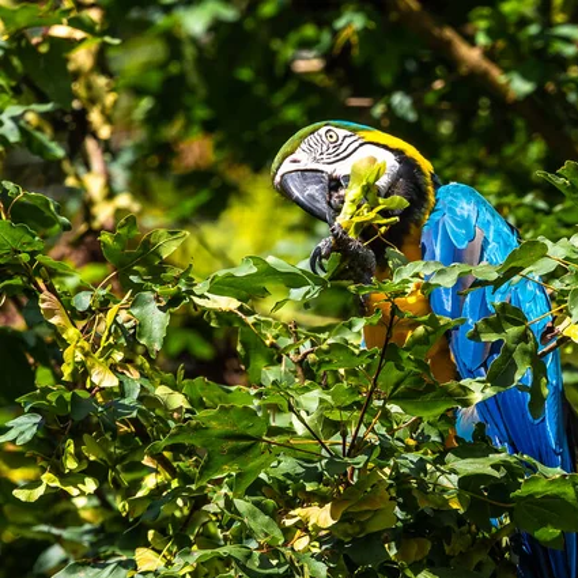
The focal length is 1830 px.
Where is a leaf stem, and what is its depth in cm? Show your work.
Pixel: (373, 381)
Edges: (350, 454), (393, 303)
Size in the image = sqrt((393 - 350)^2 + (454 - 303)^2) = 157 px
True size ≈ 11.5 cm
Depth = focal length * true size / size in the image = 1830 * 11.5 / 157 = 134.0 cm
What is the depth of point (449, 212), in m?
1.806
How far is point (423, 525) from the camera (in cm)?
144.1
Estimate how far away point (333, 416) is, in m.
1.378
